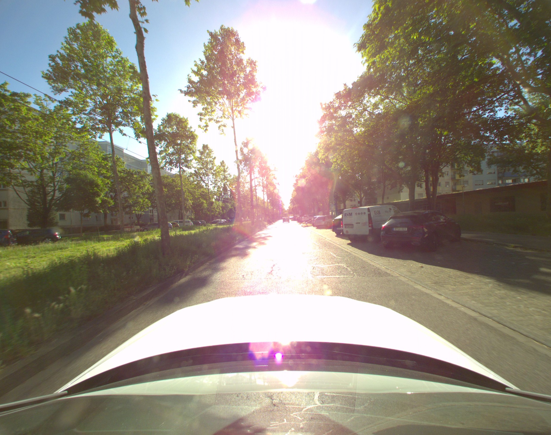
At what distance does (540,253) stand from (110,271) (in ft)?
37.2

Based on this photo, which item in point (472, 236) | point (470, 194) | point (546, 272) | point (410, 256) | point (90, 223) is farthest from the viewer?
point (90, 223)

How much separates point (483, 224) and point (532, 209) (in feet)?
74.5

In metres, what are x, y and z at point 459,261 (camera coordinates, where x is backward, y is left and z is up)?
(-5.88, -5.15, -1.27)

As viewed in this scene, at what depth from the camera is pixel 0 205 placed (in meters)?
30.3

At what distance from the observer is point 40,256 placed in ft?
31.3

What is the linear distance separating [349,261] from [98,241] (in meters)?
17.8

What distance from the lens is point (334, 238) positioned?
13.3 metres

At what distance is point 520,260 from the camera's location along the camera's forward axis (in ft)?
18.1

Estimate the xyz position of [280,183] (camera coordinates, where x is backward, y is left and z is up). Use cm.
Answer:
(-5459, -18, 867)

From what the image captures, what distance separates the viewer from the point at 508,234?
9.07 metres

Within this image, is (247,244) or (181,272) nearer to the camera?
(181,272)

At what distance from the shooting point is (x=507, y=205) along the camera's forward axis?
2731cm

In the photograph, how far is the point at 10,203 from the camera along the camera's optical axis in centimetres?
3011

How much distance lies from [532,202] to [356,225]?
29679mm

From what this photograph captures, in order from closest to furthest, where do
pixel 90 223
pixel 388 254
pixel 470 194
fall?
pixel 388 254 → pixel 470 194 → pixel 90 223

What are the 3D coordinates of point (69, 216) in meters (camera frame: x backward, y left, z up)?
(-40.61, 41.27, -0.12)

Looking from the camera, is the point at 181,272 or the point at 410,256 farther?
the point at 410,256

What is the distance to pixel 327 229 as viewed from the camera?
21.2 metres

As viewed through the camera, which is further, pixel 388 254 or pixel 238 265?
pixel 388 254

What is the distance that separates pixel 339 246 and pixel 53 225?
43.9m

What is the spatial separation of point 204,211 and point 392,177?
5054 centimetres

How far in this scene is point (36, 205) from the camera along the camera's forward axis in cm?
2659
